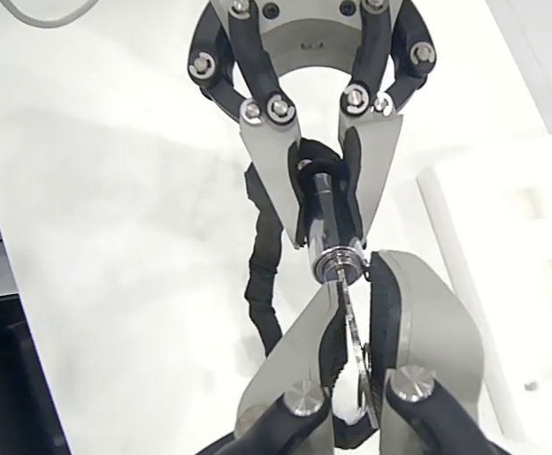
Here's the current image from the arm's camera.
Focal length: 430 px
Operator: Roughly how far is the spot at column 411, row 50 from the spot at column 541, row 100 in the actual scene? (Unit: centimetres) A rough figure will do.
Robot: 131
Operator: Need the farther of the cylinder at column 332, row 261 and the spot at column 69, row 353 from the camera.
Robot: spot at column 69, row 353
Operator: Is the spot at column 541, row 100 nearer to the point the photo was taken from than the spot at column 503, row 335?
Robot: No
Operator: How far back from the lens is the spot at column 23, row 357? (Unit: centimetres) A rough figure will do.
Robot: 76
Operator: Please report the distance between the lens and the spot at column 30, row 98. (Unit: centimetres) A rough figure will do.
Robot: 48
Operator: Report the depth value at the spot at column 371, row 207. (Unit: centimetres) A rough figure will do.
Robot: 16
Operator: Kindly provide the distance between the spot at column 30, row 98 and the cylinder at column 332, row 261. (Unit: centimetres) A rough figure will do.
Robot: 44
